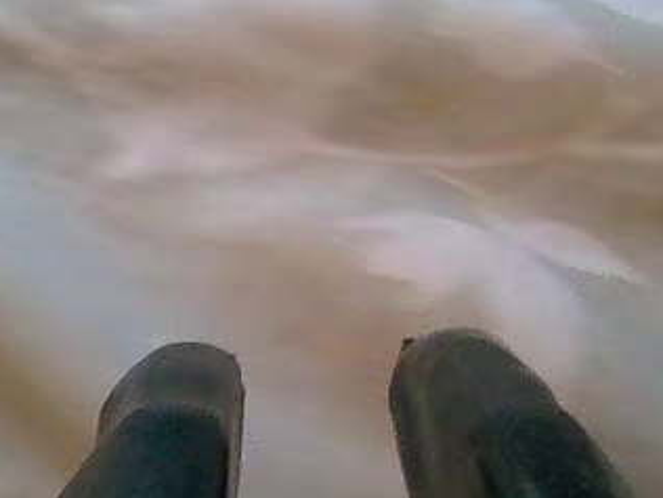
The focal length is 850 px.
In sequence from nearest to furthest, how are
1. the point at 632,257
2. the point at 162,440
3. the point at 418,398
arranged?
the point at 162,440, the point at 418,398, the point at 632,257

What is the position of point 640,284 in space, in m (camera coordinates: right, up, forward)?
(0.057, -0.007, 0.158)

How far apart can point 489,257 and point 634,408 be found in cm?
3.8

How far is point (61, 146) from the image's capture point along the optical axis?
177mm

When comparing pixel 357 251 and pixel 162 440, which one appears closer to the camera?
pixel 162 440

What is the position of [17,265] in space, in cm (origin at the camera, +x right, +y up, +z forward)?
(-6.4, -0.4, 17.1)

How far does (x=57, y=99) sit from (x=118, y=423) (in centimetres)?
12.3

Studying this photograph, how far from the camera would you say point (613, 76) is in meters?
0.17

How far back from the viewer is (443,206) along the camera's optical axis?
165mm

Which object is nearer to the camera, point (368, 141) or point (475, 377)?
point (475, 377)

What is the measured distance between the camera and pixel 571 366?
0.501ft

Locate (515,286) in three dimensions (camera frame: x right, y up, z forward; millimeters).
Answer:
(34, -7, 159)

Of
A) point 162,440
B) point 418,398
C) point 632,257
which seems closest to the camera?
point 162,440

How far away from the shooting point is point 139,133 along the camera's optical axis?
0.579 ft

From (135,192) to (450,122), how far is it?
65 millimetres

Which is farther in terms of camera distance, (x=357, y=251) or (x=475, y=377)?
(x=357, y=251)

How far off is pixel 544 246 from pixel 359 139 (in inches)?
1.64

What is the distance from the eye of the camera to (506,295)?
0.16 m

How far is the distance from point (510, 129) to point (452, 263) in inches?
1.17

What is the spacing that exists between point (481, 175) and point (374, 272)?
2.8 cm

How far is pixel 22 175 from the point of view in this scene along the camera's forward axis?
17.6 centimetres

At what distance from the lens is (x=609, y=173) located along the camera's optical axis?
0.17 m

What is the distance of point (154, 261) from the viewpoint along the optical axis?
0.17 m
